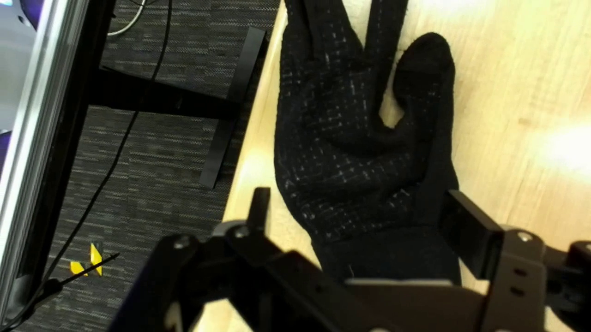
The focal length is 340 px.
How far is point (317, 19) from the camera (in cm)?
17.7
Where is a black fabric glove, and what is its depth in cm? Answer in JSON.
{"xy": [366, 174], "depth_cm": 18.1}
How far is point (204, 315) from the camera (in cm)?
24.5
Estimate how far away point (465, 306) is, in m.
0.086
